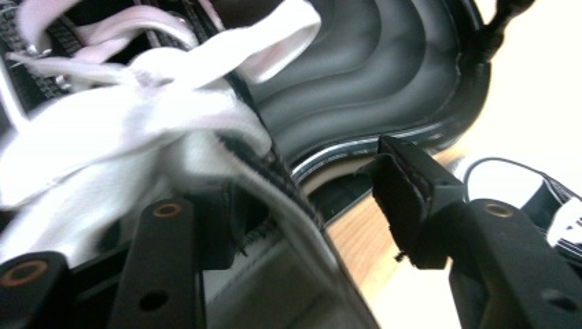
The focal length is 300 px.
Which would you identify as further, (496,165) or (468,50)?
(496,165)

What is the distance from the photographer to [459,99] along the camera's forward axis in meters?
0.175

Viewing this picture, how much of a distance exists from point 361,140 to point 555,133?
22.5 centimetres

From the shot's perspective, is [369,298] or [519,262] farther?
[369,298]

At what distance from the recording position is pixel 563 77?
28.7 centimetres

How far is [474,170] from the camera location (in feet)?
0.710

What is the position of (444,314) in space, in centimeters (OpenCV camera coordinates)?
(11.4, 11.2, 22.1)

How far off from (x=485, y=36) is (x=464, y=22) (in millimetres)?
18

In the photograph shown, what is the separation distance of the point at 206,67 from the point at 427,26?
0.153 meters

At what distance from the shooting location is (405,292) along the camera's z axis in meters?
0.229

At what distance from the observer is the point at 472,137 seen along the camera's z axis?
0.891 ft

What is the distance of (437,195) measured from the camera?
0.077 metres

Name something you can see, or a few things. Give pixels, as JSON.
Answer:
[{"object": "shoe", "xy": [136, 124]}]

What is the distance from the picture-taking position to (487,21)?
0.169m

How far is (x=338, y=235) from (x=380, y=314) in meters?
0.067

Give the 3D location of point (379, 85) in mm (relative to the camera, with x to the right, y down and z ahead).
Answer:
(55, -49, 185)

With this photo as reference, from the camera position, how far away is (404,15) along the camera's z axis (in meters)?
0.186

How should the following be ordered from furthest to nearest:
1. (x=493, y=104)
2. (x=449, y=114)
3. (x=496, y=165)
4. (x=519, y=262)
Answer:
(x=493, y=104) → (x=496, y=165) → (x=449, y=114) → (x=519, y=262)
